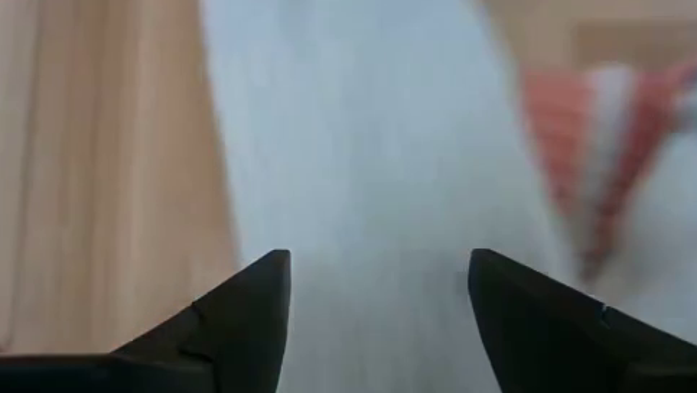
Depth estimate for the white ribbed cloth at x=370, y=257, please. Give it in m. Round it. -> From the lens, the white ribbed cloth at x=370, y=257 is about 0.13 m away.
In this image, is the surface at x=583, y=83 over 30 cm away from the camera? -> no
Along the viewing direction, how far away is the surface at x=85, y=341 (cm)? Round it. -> The surface at x=85, y=341 appears at a camera distance of 13 cm.
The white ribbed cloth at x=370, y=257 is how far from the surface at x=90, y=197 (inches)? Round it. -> The segment joining the surface at x=90, y=197 and the white ribbed cloth at x=370, y=257 has a length of 3 in.
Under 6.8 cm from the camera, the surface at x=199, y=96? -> no
